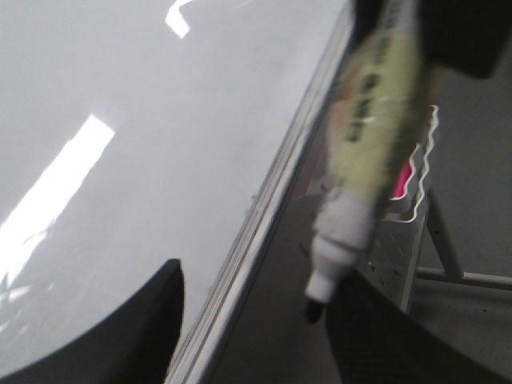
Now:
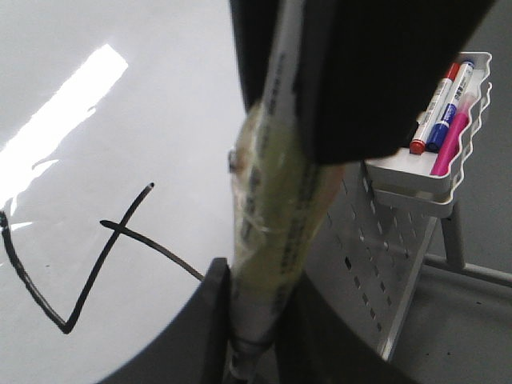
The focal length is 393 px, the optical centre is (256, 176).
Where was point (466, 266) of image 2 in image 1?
[465, 275]
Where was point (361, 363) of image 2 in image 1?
on the gripper
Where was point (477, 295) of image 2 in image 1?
[481, 303]
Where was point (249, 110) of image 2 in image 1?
moved
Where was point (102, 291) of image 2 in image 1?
hidden
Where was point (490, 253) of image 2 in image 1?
[488, 259]
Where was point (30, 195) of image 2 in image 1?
[25, 269]
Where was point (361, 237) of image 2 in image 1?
hidden
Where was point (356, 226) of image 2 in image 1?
hidden
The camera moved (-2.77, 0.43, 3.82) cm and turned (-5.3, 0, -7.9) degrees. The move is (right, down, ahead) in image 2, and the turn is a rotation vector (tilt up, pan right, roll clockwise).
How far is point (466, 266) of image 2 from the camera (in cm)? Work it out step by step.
Match in image 1: (465, 275)
Lens distortion: small
Corrected for the turn = (465, 275) rotated by (5.3, 0, 7.9) degrees = (448, 264)
Parallax in x = 448 − 466 = -18 px
Pixels from centre = 448 − 256 = 192 px
Depth = (focal length × move right − pixels from centre × move ahead) / parallax = (393 × (-2.77) − 192 × 3.82) / (-18) = (-1088.61 − 733.44) / (-18) = -1822.05 / (-18) = 101.2 cm
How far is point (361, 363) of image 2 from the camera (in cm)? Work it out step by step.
Match in image 1: it moves with the camera, so can't triangulate
Depth by eye ≈ 6.7 cm
